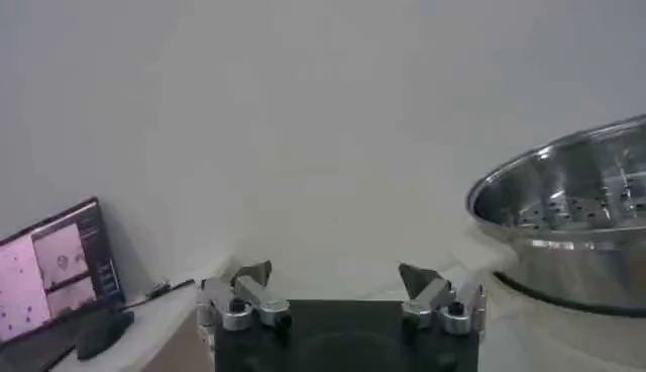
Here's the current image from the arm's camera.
Operator: whether point column 174, row 219 is farther from the viewer than point column 443, row 152
(yes/no)
Robot: Yes
Operator: What's the depth to the lit laptop screen @ column 55, row 268? (in cm) No need to be exact. Say it as you would aloud.
Robot: Eighty-one centimetres
Operator: What is the distance between the camera and point column 68, row 161? (in cm) No need to be exact. Say it as you would aloud.
Robot: Eighty centimetres
Operator: Quick one: depth of point column 39, row 94? (in cm) No need to be exact. Say it as you would aloud.
Robot: Seventy-eight centimetres
Operator: Say the depth of point column 55, row 114. (in cm) No need to be exact. Say it as you would aloud.
Robot: Seventy-eight centimetres
